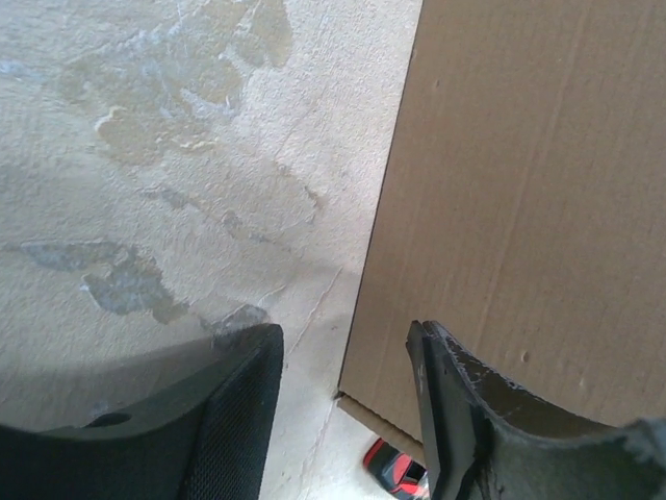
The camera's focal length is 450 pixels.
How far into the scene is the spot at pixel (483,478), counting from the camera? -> about 6.7 centimetres
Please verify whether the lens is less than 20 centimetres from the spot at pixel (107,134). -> yes
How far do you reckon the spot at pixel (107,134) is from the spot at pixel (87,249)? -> about 2.5 centimetres
